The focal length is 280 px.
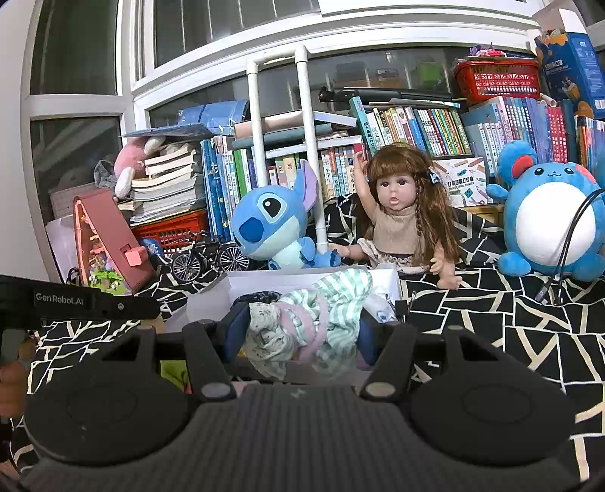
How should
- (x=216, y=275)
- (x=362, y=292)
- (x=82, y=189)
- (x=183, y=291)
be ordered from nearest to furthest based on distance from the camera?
1. (x=362, y=292)
2. (x=183, y=291)
3. (x=216, y=275)
4. (x=82, y=189)

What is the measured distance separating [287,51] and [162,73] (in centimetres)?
51.5

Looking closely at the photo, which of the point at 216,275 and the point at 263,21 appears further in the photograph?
the point at 263,21

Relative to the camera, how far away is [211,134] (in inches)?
22.27

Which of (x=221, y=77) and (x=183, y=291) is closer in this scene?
(x=183, y=291)

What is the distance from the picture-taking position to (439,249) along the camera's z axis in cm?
40.0

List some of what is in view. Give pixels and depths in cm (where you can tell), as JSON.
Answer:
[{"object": "black cable", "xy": [567, 242]}, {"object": "box", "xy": [242, 282], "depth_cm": 49.4}]

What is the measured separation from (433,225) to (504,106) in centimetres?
33.8

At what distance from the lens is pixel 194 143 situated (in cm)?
59.6

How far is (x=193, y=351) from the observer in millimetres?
73

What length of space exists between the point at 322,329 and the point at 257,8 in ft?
3.267

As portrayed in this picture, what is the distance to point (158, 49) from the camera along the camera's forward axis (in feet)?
2.565

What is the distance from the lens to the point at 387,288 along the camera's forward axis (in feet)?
1.334

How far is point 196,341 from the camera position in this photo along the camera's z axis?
7.9cm

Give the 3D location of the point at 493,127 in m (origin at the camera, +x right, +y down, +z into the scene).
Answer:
(0.389, -0.228, 0.431)

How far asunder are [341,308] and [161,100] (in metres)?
0.945

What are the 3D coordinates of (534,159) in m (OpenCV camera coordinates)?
(0.414, -0.144, 0.351)

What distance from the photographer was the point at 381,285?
0.419m
